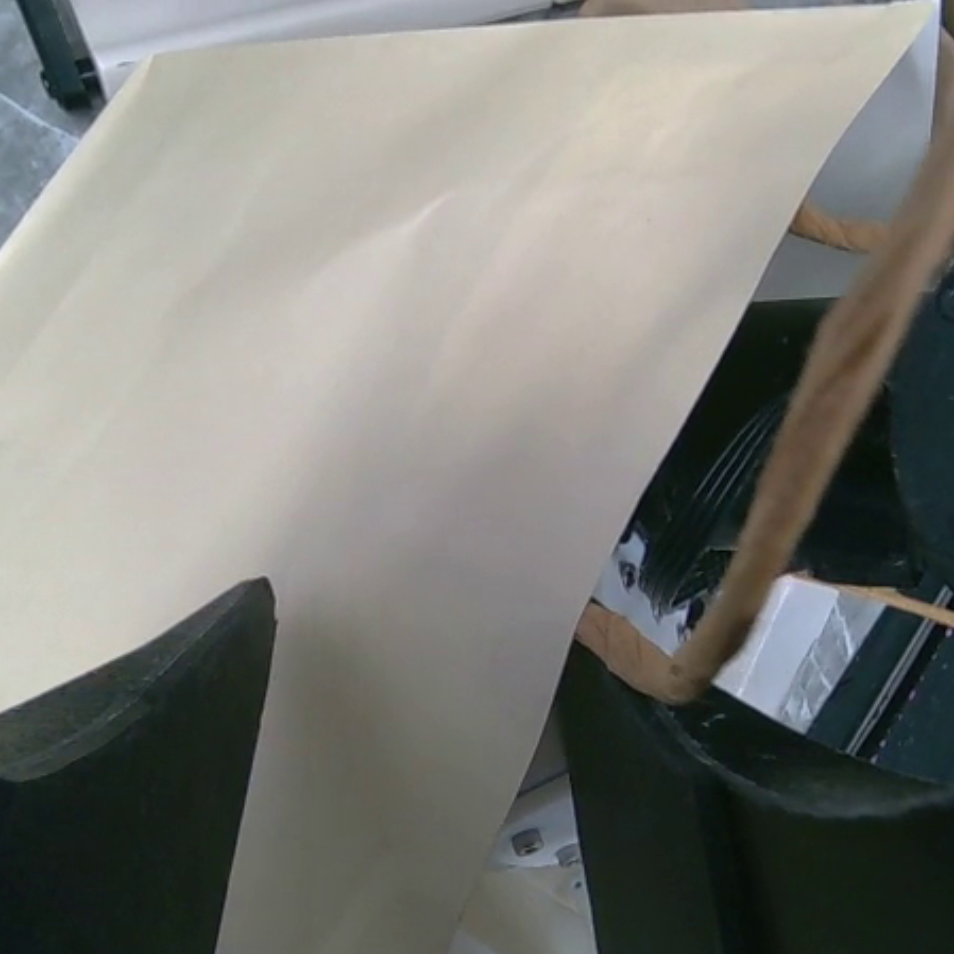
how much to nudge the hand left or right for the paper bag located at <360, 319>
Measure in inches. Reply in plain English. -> 0.5 inches left, approximately.
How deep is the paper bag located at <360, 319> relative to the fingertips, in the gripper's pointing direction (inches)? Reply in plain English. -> 2.5 inches more.
